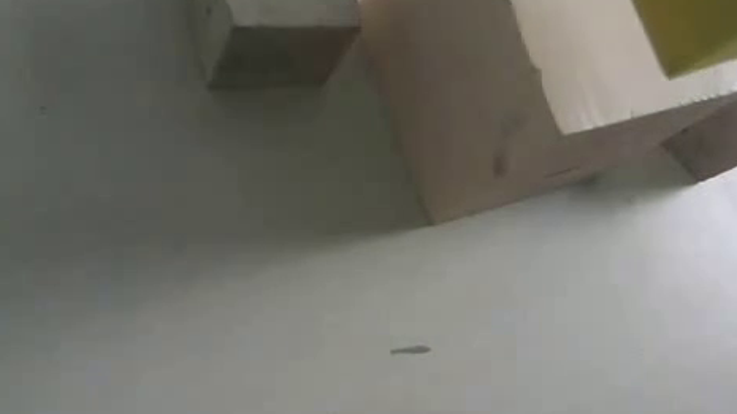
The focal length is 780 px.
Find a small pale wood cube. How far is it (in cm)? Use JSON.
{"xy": [273, 16], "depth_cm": 21.4}
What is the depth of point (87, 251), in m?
0.216
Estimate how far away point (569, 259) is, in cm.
29.1
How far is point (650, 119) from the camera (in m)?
0.222
